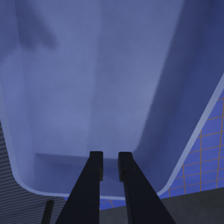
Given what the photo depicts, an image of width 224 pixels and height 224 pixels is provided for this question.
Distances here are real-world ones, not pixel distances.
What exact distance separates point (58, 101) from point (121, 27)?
123mm

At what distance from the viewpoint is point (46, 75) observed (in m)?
0.202

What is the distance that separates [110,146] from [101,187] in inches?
2.61

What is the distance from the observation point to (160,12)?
0.179 m

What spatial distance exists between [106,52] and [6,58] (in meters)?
0.107

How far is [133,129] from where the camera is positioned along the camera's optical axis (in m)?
0.257

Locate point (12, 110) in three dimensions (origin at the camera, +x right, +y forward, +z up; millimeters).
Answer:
(-113, 177, 2)

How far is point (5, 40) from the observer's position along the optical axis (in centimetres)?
15.0

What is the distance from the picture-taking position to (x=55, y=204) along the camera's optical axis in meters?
1.716

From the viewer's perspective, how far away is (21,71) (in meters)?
0.193

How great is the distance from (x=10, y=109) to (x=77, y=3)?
0.438ft

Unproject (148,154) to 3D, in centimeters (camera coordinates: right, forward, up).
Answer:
(6.1, 28.8, -7.4)

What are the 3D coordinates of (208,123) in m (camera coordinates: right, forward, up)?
(0.150, 0.267, -0.019)

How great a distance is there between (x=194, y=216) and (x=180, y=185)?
0.923 ft

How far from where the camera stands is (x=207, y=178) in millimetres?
338

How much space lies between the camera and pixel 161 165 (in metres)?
0.263

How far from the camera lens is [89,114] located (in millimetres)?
237

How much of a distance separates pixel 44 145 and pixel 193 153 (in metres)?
0.256
